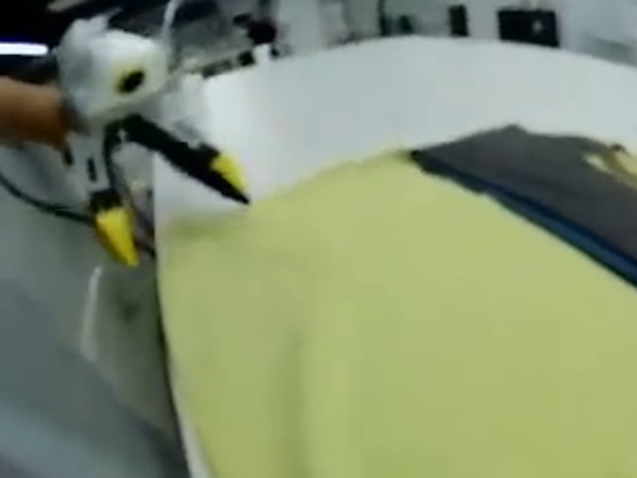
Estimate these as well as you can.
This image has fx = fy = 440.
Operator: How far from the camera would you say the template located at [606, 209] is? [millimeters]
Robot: The camera is 266 mm from the template located at [606, 209].
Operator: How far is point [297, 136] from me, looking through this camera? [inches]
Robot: Point [297, 136] sits about 21.4 in away.
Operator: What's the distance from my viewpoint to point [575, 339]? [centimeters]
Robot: About 17.5 cm from the camera.
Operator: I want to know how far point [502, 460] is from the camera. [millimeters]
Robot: It's roughly 132 mm from the lens.
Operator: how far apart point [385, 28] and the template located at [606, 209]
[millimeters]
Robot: Around 6099 mm.
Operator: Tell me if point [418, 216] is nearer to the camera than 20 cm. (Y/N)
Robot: N
